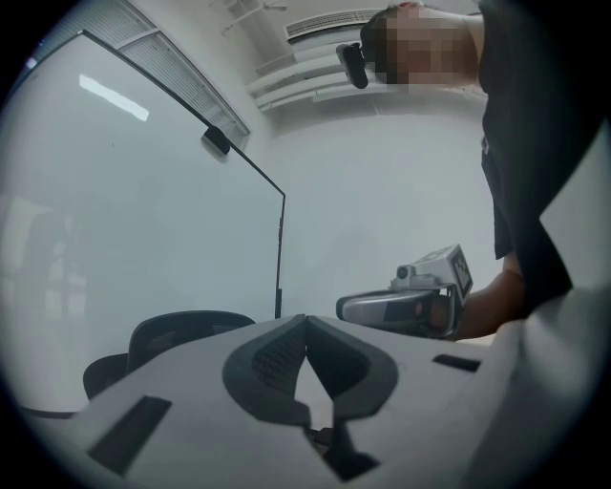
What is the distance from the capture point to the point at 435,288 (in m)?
0.139

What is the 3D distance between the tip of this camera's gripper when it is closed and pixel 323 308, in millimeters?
748

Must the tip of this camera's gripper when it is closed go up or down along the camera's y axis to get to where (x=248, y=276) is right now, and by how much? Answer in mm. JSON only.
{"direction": "down", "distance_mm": 86}

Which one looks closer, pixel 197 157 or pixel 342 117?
pixel 197 157

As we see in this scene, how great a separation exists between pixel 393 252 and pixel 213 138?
97.7cm

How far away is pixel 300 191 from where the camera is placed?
102.9cm

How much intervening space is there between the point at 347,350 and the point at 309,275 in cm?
80.2

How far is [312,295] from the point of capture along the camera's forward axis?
818mm

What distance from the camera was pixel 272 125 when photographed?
130.7 centimetres

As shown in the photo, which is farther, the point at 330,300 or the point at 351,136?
the point at 351,136

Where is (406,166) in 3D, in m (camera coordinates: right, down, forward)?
(0.699, -0.538, 0.811)

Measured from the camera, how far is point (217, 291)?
43.6cm

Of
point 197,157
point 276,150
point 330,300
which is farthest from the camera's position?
point 276,150

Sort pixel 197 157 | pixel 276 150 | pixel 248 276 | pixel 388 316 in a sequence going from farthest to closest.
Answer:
pixel 276 150 → pixel 248 276 → pixel 197 157 → pixel 388 316

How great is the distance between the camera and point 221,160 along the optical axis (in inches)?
17.96

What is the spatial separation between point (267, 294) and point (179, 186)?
58.8cm

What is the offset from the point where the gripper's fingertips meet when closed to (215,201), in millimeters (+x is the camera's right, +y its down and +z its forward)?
(-321, -203, 333)

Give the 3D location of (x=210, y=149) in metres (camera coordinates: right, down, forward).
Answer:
(-0.339, -0.338, 0.405)

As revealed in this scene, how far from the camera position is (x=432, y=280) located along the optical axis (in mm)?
146

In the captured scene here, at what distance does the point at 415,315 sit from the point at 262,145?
5.119ft

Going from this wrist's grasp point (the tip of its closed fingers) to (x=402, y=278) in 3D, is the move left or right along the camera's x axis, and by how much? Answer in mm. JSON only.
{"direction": "right", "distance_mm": 134}

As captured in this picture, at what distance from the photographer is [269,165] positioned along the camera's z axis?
4.004ft

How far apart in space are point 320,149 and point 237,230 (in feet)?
3.266

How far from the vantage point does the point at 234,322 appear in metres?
0.316

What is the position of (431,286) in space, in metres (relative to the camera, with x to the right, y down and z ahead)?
(0.162, 0.054, 0.146)

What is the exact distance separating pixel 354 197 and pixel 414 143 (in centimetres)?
71.2

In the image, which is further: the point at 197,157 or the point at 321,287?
the point at 321,287
